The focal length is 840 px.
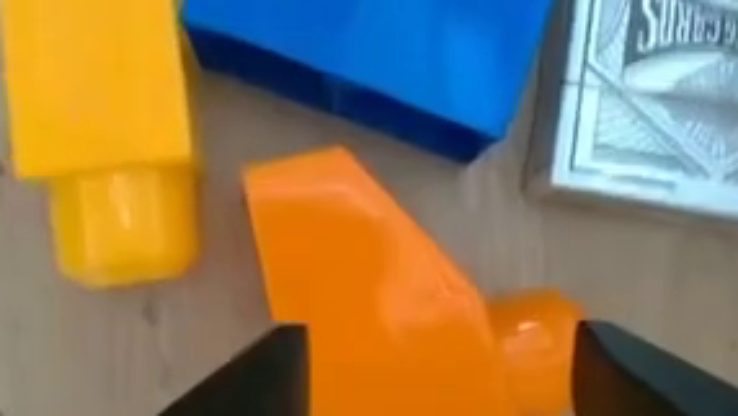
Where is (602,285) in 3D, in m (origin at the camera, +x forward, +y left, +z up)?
(0.183, -0.051, -0.017)

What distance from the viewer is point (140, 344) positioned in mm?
173

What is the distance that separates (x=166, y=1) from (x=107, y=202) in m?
0.038

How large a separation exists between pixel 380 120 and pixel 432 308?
0.047m

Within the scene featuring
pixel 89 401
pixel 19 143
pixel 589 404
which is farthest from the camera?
pixel 89 401

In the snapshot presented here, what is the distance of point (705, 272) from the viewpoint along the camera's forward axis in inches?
7.28

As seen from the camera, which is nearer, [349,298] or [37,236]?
[349,298]

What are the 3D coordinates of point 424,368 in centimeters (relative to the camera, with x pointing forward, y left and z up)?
(14.6, -1.0, -2.8)

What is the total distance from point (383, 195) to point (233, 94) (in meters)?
0.050

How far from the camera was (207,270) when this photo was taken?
6.91 inches

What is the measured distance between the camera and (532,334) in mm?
155

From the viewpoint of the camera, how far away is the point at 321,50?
151 mm

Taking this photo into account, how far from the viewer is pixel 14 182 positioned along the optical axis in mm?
174

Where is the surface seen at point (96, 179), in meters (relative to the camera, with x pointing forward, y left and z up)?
(0.149, 0.049, 0.005)

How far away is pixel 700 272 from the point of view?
0.606 ft

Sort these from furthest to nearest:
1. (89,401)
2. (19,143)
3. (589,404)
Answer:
(89,401) → (19,143) → (589,404)

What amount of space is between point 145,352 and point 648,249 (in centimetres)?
11.0

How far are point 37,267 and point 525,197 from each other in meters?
0.105

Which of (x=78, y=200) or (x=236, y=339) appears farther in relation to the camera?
(x=236, y=339)

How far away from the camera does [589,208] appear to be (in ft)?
0.600

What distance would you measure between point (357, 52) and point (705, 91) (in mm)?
73

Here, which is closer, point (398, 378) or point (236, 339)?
point (398, 378)

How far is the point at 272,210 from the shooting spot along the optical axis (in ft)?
0.479
